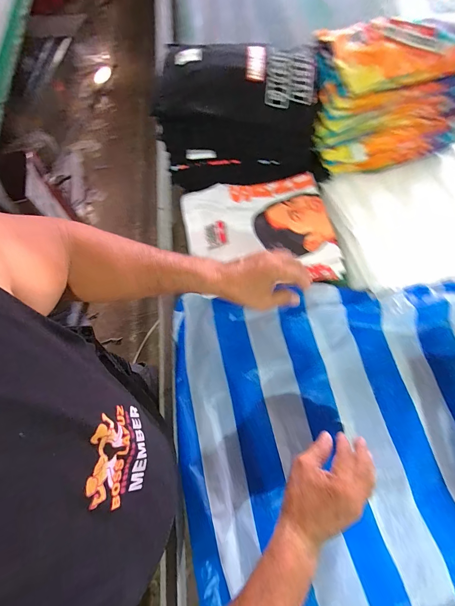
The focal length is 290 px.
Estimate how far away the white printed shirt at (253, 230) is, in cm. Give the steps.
Endpoints: (183, 226), (332, 226)
Real size: about 29.5 cm
Apparent size = 332 - 183 = 149 px
Depth = focal length * real size / apparent size = 290 * 29.5 / 149 = 57.4 cm
